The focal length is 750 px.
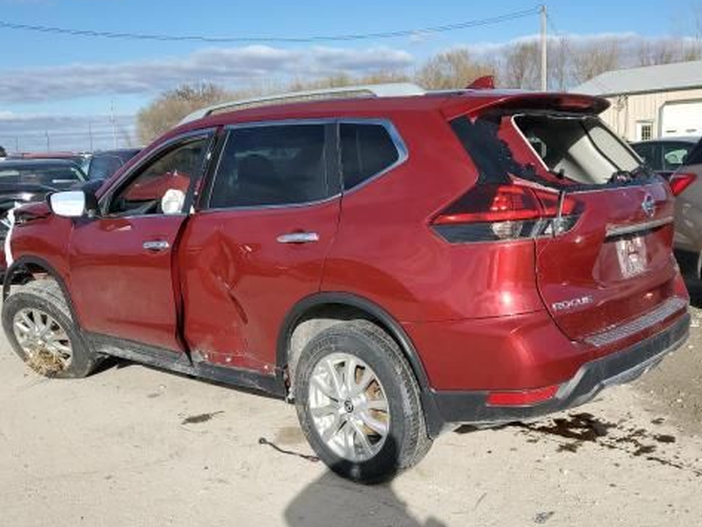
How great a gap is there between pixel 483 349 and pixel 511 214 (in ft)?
1.84

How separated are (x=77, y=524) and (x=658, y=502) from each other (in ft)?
8.49

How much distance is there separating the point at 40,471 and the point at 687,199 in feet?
17.3

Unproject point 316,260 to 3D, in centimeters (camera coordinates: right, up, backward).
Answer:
(-16, 1, -350)

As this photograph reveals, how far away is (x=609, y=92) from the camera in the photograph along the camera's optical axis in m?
35.9

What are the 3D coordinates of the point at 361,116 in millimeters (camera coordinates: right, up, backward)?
(50, 697, -3553)

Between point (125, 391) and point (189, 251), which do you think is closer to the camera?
point (189, 251)

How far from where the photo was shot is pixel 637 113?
1381 inches

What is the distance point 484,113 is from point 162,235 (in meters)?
2.01

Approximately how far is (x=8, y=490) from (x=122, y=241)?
5.06 ft

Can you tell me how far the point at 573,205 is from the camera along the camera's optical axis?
3.11 metres

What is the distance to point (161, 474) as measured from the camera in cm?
388

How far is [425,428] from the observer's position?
3.38m

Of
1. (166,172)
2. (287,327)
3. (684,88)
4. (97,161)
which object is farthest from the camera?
(684,88)

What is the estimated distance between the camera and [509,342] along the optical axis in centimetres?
300

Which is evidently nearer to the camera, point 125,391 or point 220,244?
point 220,244

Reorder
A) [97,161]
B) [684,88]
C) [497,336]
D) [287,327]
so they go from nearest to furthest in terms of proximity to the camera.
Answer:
[497,336]
[287,327]
[97,161]
[684,88]

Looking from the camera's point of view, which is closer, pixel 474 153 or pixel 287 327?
pixel 474 153

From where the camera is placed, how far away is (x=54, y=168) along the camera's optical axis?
1224 cm

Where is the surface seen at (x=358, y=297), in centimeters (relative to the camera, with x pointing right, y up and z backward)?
(3, -15, -336)

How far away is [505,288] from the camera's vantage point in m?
3.00

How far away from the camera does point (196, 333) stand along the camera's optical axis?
4.27m

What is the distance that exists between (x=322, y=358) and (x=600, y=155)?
1.80m
